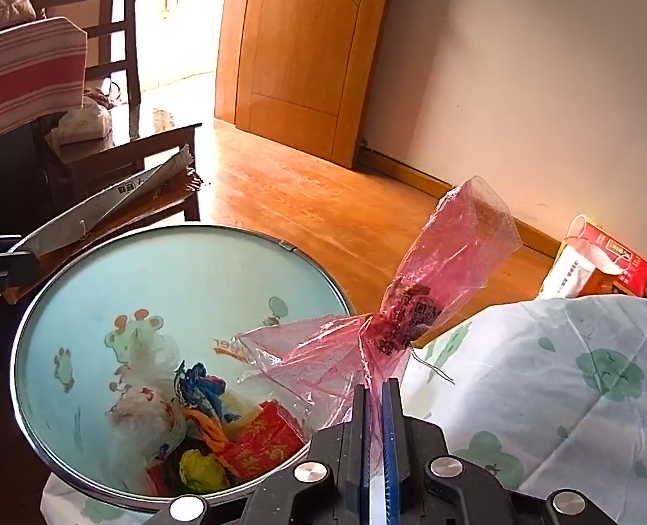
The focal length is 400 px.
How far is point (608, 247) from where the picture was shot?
1.16 m

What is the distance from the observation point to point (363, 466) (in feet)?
0.27

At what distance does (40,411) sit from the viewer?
18.1 centimetres

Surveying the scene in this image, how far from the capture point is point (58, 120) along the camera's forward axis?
834 millimetres

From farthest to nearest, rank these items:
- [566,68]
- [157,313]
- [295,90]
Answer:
[295,90] → [566,68] → [157,313]

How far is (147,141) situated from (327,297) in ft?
2.68

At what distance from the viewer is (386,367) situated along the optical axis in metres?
0.15

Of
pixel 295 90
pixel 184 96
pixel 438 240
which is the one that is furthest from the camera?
pixel 184 96

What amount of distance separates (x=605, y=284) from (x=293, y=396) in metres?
1.33

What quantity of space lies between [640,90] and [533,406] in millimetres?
1513

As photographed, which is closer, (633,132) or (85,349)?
(85,349)

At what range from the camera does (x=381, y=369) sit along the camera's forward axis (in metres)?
0.15

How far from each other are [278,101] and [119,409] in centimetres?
191.5

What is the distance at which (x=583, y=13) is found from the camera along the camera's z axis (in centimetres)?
103.0

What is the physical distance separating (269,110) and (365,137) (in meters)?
0.54

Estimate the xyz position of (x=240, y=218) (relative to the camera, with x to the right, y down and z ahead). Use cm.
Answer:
(-30.7, -16.6, 145.0)

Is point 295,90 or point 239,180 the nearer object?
point 239,180

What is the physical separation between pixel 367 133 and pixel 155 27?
235.0 cm

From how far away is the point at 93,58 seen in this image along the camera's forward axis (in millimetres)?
1309

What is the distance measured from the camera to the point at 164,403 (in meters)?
0.29

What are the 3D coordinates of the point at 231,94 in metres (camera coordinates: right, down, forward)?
(-0.544, -0.969, 2.115)

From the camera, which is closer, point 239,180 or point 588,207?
point 588,207

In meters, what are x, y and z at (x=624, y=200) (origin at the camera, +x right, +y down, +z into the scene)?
(1.173, -0.274, 1.227)
